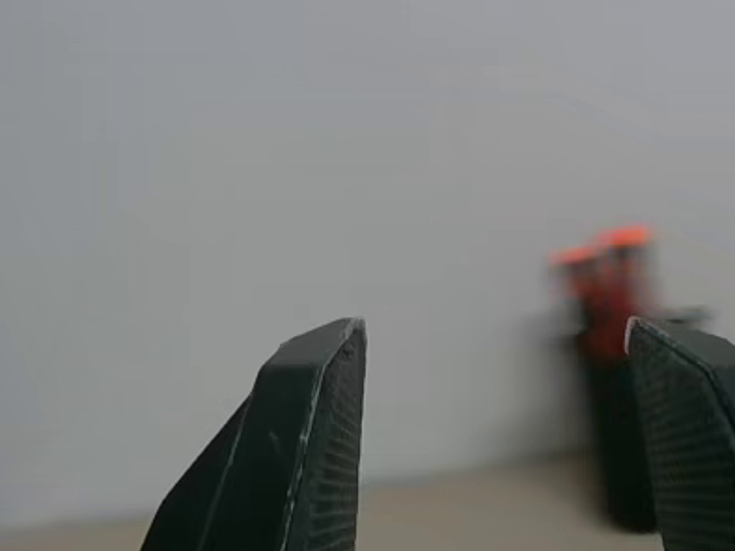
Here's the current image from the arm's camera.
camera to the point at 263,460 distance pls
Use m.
0.07m
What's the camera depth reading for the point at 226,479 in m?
0.07m
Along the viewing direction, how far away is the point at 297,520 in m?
0.06m
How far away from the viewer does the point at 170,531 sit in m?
0.07m
